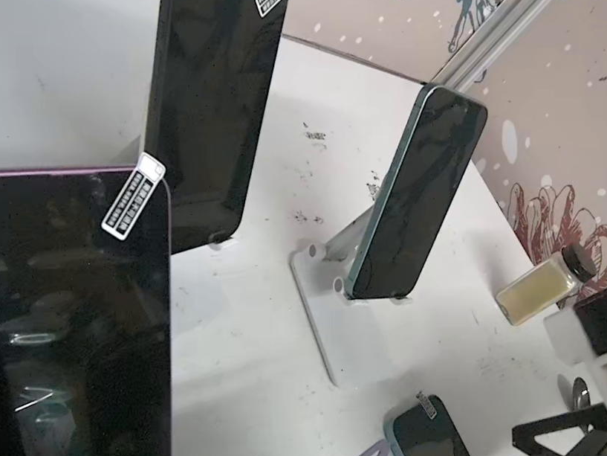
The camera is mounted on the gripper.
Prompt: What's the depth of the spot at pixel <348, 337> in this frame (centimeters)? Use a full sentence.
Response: The camera is separated from the spot at pixel <348, 337> by 39.2 cm.

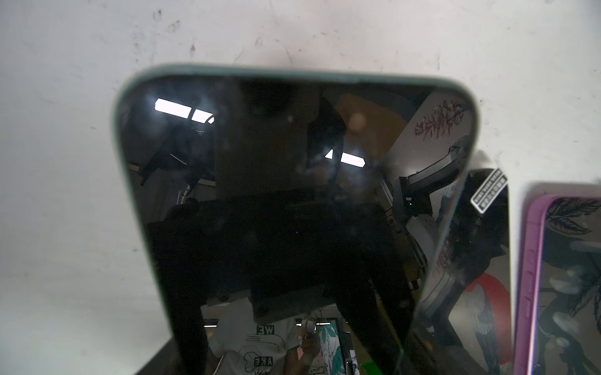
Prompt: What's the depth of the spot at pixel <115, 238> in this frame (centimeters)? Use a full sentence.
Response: The camera is separated from the spot at pixel <115, 238> by 8.9 cm.

